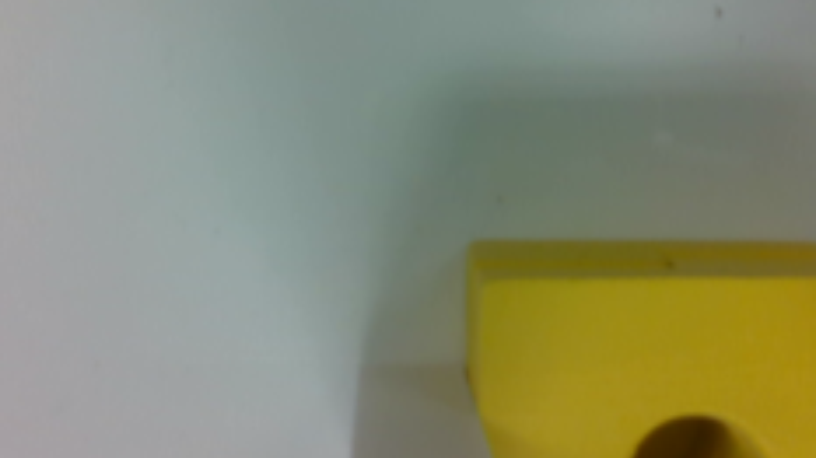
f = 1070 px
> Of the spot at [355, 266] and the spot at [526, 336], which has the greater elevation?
The spot at [526, 336].
